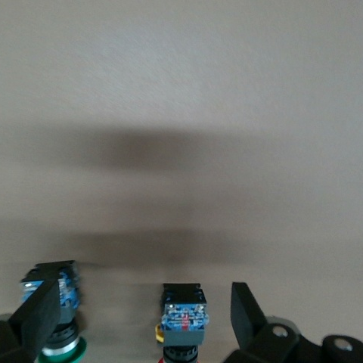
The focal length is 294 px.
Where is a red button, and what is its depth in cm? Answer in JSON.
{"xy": [183, 321], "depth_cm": 22.6}
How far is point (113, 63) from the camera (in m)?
0.208
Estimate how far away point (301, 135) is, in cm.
22.6
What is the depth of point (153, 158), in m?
0.225
